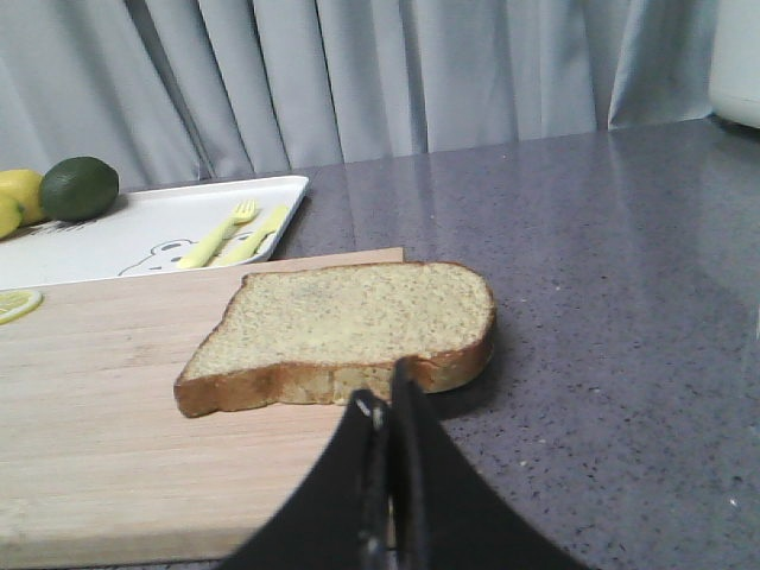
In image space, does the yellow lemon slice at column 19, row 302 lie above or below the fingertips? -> Above
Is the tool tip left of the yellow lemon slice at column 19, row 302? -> No
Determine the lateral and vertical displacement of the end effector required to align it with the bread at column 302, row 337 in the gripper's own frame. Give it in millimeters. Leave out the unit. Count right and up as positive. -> -39, -54
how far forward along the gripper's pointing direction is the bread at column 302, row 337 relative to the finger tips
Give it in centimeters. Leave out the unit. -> 14.7
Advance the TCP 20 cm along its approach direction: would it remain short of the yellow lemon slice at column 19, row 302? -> Yes
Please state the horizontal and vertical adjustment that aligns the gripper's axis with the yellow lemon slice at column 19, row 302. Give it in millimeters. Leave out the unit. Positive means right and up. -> -249, -90
